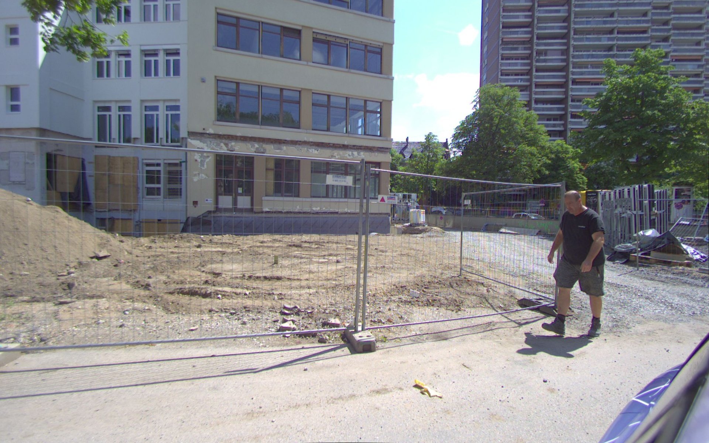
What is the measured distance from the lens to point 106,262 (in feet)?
29.8

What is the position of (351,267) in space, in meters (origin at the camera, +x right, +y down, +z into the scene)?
(0.05, 1.19, 9.00)

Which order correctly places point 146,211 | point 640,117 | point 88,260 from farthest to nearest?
point 146,211, point 640,117, point 88,260

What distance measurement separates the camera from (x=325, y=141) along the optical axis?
2414cm

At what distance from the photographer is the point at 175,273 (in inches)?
312

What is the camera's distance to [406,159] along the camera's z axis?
45.4 metres

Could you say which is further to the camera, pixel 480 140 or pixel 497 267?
pixel 480 140

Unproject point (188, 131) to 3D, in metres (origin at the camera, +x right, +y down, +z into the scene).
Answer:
(-9.32, -4.76, 21.15)

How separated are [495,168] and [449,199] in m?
42.5

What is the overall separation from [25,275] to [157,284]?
286 centimetres

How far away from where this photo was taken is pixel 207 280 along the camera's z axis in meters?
6.98

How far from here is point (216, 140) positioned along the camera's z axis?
21637 mm

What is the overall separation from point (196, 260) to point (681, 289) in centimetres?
1131

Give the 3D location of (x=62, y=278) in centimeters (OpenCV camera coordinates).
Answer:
(-531, 110, 679)

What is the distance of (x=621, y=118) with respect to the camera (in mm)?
22720

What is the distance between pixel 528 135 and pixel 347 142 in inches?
790

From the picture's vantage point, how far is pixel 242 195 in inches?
886

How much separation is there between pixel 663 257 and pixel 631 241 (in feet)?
3.79

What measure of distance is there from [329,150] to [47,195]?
63.8ft

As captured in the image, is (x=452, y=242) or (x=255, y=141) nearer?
(x=452, y=242)

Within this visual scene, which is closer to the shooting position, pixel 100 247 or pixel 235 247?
pixel 100 247

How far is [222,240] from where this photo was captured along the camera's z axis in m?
13.9

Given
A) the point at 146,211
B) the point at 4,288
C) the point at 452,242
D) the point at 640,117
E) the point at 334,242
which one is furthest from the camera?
the point at 146,211
